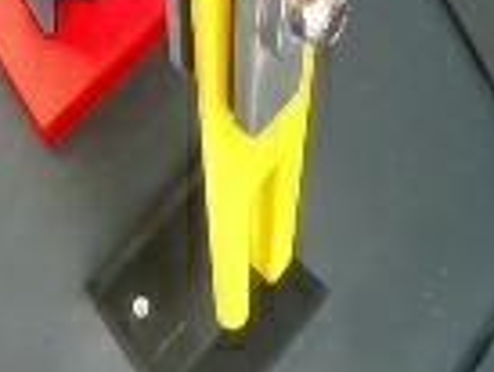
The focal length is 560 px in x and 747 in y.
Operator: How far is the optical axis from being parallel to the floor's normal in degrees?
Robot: 18°
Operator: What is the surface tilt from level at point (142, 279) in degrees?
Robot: 1°
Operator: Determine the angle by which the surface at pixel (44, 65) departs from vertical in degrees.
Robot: 89°
